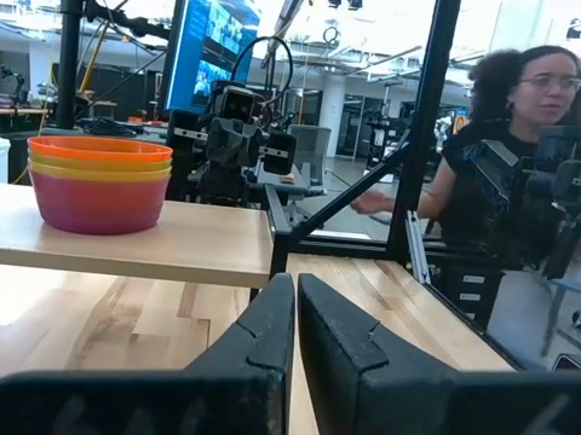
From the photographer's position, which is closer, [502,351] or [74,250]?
[74,250]

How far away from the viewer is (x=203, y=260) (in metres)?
0.285

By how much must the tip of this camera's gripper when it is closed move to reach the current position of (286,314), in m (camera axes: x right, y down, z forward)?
(-0.002, -0.001, -0.032)

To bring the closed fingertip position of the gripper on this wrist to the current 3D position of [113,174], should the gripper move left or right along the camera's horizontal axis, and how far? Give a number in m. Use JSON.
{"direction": "left", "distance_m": 0.136}

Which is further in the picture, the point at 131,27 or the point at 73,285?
the point at 131,27

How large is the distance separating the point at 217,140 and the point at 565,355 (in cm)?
47.0

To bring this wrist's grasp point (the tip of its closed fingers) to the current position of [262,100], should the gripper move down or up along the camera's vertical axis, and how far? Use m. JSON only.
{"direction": "up", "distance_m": 0.200}

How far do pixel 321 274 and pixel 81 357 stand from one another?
41.8 centimetres

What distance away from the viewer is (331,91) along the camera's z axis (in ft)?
13.960

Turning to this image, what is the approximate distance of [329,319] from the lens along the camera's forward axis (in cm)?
7.7

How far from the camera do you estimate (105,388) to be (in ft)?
0.111

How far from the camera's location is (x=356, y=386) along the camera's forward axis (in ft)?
0.199

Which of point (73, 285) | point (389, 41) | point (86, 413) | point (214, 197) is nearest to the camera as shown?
point (86, 413)

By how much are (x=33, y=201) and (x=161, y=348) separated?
200 millimetres

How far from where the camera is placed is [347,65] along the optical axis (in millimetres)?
4186

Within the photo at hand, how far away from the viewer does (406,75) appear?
424.9cm

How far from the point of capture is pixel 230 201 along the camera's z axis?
73.7cm

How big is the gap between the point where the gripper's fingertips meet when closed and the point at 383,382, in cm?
5.7

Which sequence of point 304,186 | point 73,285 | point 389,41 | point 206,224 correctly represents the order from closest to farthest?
point 206,224 < point 73,285 < point 304,186 < point 389,41

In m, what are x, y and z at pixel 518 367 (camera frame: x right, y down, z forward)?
(0.272, 0.181, 0.486)

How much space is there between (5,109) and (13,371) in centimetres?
509.7

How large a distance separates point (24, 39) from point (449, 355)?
4956 millimetres

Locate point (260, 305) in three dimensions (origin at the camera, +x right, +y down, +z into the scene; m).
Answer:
(-0.006, 0.019, 0.083)

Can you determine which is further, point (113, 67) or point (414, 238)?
point (113, 67)

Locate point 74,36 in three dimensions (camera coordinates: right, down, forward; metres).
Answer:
(-0.606, -0.508, 1.050)

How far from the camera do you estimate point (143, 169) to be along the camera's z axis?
30.1 cm

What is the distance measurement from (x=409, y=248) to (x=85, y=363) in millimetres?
609
